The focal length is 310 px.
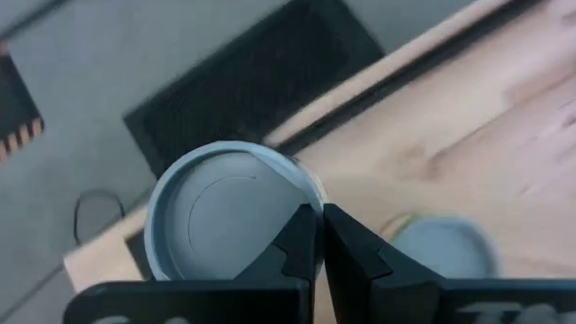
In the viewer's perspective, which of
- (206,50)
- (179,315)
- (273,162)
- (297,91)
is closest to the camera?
(179,315)

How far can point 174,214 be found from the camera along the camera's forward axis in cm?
12.0

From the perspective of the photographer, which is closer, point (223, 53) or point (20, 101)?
point (223, 53)

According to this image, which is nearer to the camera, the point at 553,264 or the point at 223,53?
the point at 553,264

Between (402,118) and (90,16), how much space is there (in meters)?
1.642

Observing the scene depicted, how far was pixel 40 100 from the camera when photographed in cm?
143.5

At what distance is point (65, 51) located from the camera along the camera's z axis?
145.3cm

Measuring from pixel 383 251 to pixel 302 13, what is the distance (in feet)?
2.478

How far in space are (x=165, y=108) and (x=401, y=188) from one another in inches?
24.96

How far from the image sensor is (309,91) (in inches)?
27.38

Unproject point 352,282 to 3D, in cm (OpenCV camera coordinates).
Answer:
(1.5, 2.7, 7.0)

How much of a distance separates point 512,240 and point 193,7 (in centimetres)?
151.7

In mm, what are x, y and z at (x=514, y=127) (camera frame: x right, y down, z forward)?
(284, -43, 383)

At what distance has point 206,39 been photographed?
1.372m

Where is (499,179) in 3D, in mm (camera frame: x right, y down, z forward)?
(261, 21, 378)

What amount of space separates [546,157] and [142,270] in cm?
51.8

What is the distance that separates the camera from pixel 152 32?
140.7cm

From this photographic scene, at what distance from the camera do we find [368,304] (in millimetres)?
60

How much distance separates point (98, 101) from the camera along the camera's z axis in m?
1.399

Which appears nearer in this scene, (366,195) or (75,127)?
(366,195)

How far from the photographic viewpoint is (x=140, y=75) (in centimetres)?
139.0

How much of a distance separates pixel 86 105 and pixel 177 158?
98.8 cm

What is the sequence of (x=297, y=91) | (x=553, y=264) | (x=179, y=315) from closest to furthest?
1. (x=179, y=315)
2. (x=553, y=264)
3. (x=297, y=91)
